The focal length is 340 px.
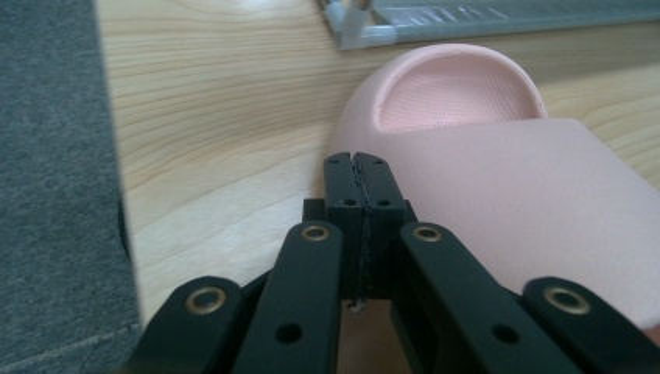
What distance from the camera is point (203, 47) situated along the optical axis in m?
0.163

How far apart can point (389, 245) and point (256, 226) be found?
0.068m

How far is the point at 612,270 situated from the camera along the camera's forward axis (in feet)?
0.278

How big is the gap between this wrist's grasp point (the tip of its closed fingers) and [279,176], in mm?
47

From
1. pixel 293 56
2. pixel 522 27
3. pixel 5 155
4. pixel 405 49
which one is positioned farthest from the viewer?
pixel 5 155

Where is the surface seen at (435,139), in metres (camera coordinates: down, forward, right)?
(-0.018, 0.129, 0.040)

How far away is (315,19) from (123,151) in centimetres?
12.4

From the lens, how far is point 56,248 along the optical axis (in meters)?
0.652

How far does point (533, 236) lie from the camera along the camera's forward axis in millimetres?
92

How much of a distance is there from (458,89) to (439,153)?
0.059m

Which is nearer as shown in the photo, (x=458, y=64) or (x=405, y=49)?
(x=458, y=64)

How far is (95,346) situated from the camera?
612 millimetres

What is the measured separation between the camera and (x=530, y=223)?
95 millimetres

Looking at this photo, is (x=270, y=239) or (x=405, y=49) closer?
(x=270, y=239)

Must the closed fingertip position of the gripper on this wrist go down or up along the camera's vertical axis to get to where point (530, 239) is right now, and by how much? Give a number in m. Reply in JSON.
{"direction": "down", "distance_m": 0.019}

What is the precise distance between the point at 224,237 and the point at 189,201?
0.066 feet

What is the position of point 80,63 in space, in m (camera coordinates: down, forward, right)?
(-0.303, 0.819, -0.611)

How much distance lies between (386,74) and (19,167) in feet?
2.812

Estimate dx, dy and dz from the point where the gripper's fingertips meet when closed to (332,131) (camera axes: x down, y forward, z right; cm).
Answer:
(-2.2, 5.5, -0.4)

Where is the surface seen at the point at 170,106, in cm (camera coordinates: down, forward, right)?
(-3.5, 14.7, -6.9)

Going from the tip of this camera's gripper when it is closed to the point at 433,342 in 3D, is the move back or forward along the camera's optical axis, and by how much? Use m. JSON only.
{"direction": "back", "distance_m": 0.042}

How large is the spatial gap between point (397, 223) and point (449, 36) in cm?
17.7

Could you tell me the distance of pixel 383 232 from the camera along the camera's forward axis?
0.084 m

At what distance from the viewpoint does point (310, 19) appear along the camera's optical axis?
19.1 cm

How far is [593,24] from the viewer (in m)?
0.268

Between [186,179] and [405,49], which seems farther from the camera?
[405,49]

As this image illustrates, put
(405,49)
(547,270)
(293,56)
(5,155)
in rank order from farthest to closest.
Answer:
(5,155) > (405,49) > (293,56) > (547,270)
